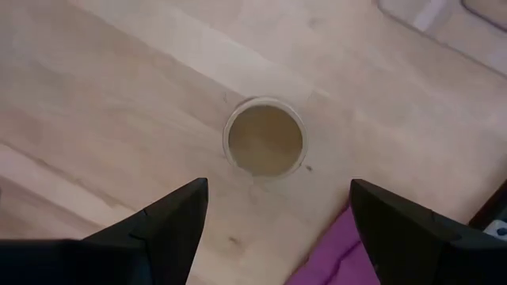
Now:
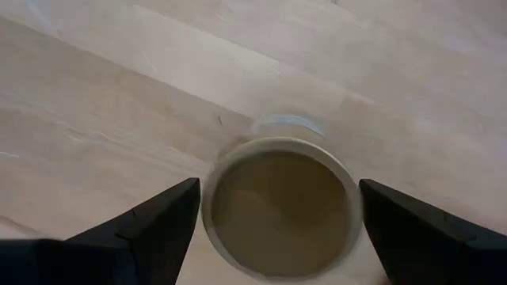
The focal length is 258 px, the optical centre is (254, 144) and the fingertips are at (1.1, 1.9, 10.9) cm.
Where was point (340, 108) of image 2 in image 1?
[308, 98]
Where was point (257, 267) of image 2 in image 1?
[249, 169]
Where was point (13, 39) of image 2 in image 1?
[74, 20]
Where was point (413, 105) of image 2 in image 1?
[356, 101]
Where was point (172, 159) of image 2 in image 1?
[186, 123]
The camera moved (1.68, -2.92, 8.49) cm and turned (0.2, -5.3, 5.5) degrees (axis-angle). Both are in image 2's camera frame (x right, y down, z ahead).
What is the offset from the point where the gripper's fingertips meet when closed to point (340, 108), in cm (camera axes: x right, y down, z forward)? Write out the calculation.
Same point in image 1: (308, 98)
Lens distortion: small
Corrected for the turn = (308, 98) rotated by (-0.2, 5.3, -5.5) degrees = (329, 92)
Disparity in y = 92 - 108 = -16 px
Pixels from centre = 92 - 144 = -52 px
Depth = (focal length · move down - pixels from centre · move ahead) / disparity = (258 · (-2.92) - (-52) · 8.49) / (-16) = (-753.36 - (-441.48)) / (-16) = -311.88 / (-16) = 19.5 cm
Right of the camera = (x - centre x) · depth / focal length = (340 - 254) · 19.5 / 258 = 6.5 cm
Down from the camera = (y - centre y) · depth / focal length = (108 - 144) · 19.5 / 258 = -2.7 cm
From the fingertips = (right, down, depth) - fingertips = (6.5, -2.7, 19.5) - (1.1, 1.9, 10.9) = (5.4, -4.6, 8.6) cm
Between the fingers? no
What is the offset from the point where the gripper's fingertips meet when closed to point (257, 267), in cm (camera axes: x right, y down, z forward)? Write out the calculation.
Same point in image 1: (249, 169)
Lens distortion: small
Corrected for the turn = (249, 169) rotated by (-0.2, 5.3, -5.5) degrees = (275, 169)
Disparity in y = 169 - 267 = -98 px
Pixels from centre = 169 - 144 = 25 px
Depth = (focal length · move down - pixels from centre · move ahead) / disparity = (258 · (-2.92) - 25 · 8.49) / (-98) = (-753.36 - 212.25) / (-98) = -965.61 / (-98) = 9.9 cm
Right of the camera = (x - centre x) · depth / focal length = (257 - 254) · 9.9 / 258 = 0.1 cm
Down from the camera = (y - centre y) · depth / focal length = (267 - 144) · 9.9 / 258 = 4.7 cm
From the fingertips = (right, down, depth) - fingertips = (0.1, 4.7, 9.9) - (1.1, 1.9, 10.9) = (-1.0, 2.8, -1.0) cm
Between the fingers? no
